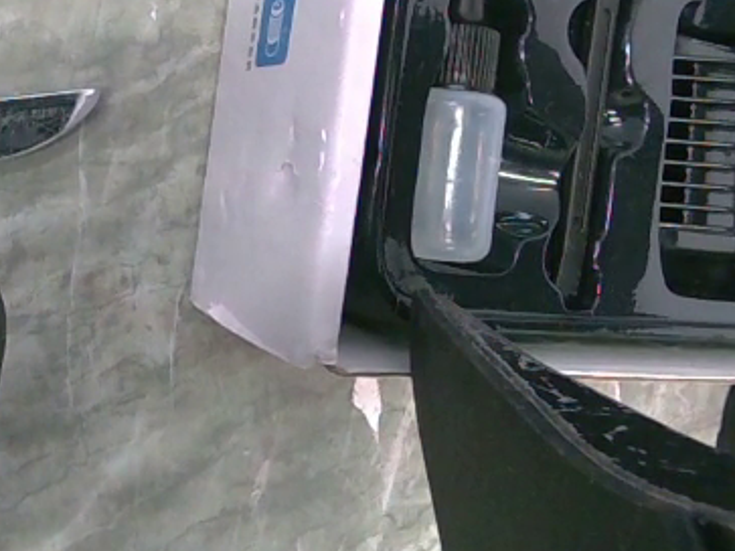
Compute the depth of the spot at pixel <179, 29> in camera coordinates. Give it in inches.
Answer: The depth is 7.2 inches.
Compute the depth of the spot at pixel <387, 88> in camera coordinates. Give it in inches.
Answer: The depth is 5.9 inches.
Compute the depth of the spot at pixel <555, 438> in camera coordinates. Give it in inches.
Answer: The depth is 3.5 inches.
Compute the depth of the spot at pixel <525, 477> in camera coordinates. Give it in inches.
Answer: The depth is 3.7 inches.
Compute the depth of the spot at pixel <399, 420> in camera coordinates. Give it in inches.
Answer: The depth is 9.0 inches.
Compute the depth of the spot at pixel <705, 286> in camera coordinates. Give it in inches.
Answer: The depth is 8.0 inches.
